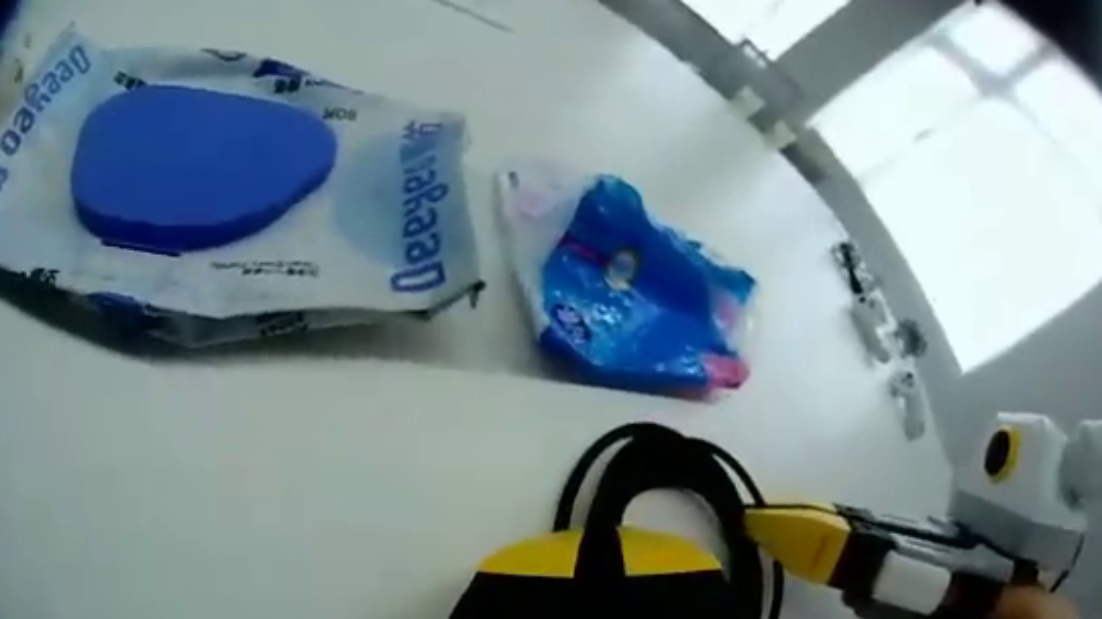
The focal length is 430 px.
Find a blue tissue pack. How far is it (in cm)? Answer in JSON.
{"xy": [634, 284], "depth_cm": 19.3}
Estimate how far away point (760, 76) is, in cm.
184.4
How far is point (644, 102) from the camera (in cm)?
42.2
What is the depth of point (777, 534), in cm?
15.3
